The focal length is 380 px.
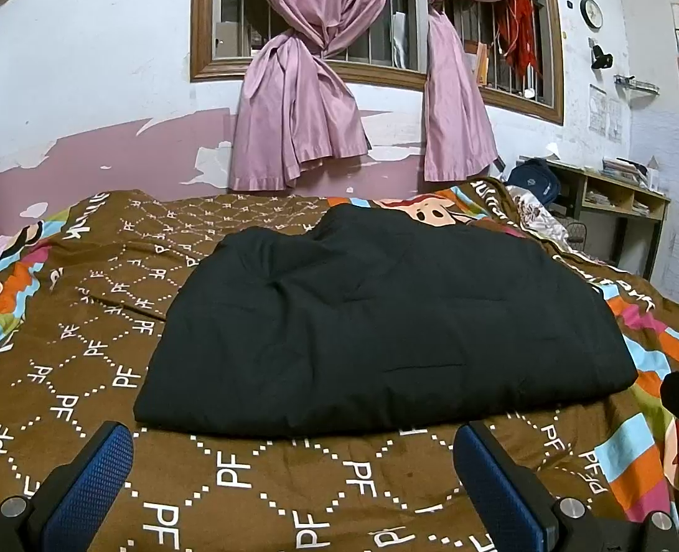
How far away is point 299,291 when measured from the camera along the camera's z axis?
13.37 inches

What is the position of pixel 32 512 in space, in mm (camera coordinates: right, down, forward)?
(-63, 48, 48)

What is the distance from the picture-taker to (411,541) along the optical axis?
20.0 centimetres

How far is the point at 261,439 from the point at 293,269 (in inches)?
6.39

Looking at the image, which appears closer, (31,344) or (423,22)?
(31,344)

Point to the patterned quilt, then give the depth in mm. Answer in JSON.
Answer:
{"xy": [262, 525], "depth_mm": 224}

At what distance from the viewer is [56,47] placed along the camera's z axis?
0.89 meters

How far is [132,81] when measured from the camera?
1055 mm

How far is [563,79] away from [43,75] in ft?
7.70

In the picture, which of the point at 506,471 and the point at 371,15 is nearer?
the point at 506,471

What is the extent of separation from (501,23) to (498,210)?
1041 mm

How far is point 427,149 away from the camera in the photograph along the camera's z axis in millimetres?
1457

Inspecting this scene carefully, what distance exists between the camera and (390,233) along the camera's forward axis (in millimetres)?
407

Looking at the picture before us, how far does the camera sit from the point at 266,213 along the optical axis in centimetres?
109.8

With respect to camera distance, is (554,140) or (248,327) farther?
(554,140)

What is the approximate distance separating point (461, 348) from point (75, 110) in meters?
1.39

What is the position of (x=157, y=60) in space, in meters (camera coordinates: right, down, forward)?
(-0.589, -0.765, 1.058)

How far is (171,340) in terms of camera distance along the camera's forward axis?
289 mm
